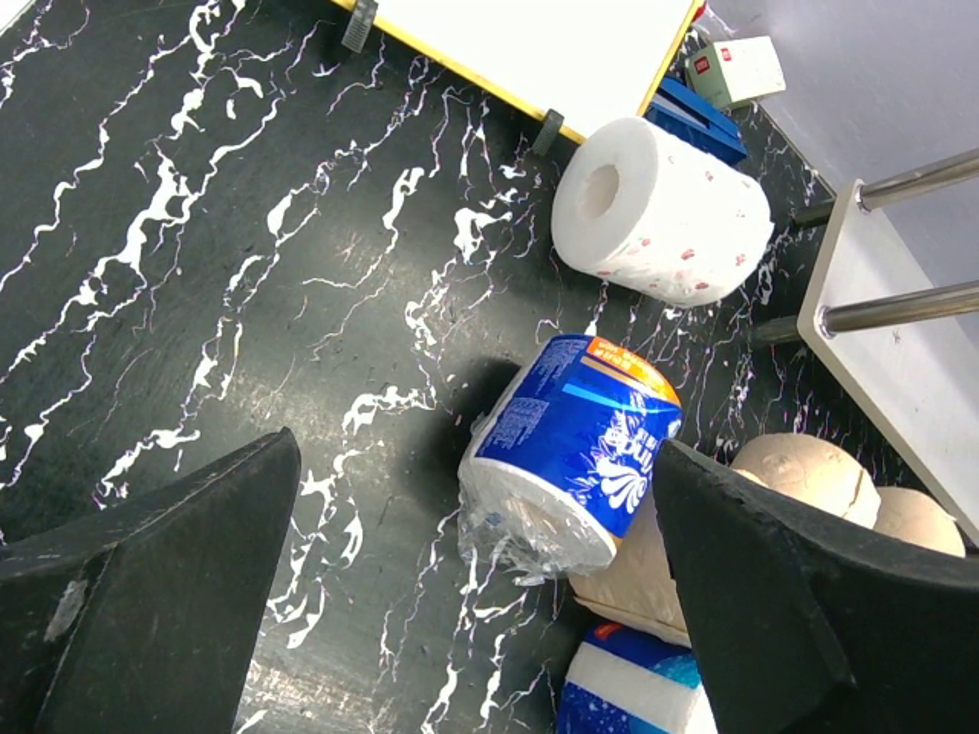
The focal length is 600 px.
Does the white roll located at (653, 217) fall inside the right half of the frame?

yes

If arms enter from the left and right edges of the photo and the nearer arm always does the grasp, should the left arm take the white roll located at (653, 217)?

no

